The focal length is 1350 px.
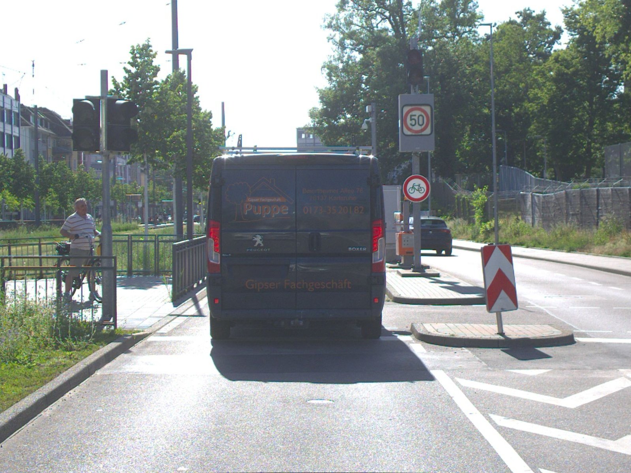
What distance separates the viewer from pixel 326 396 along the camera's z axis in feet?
36.7

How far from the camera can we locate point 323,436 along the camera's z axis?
30.0 ft

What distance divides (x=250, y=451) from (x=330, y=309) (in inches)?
237

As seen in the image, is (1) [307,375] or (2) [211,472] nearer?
(2) [211,472]

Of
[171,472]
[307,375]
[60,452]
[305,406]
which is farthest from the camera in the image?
[307,375]

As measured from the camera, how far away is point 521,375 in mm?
12542

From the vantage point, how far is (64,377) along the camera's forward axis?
11688 mm

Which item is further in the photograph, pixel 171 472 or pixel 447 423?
pixel 447 423

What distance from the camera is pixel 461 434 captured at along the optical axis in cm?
929

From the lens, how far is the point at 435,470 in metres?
8.02

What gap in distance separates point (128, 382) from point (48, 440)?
309 cm

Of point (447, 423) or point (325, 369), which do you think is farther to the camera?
point (325, 369)

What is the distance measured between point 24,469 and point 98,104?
11.6 meters

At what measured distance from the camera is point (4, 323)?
47.3 ft

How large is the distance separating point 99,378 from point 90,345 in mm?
2153

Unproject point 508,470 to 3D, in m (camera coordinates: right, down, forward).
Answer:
(1.15, 1.38, 8.02)

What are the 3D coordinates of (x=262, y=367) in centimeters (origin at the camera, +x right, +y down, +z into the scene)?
(-52, 127, 1319)

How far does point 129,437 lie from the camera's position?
9.01 meters

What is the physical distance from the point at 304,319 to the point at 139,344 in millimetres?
1857

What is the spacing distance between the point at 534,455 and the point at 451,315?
11.2m

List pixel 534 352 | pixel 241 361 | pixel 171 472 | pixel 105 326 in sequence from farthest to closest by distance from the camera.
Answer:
pixel 105 326, pixel 534 352, pixel 241 361, pixel 171 472

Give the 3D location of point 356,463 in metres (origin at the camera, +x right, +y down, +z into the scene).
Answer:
(0.25, 1.39, 8.32)

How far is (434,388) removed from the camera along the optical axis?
11707mm
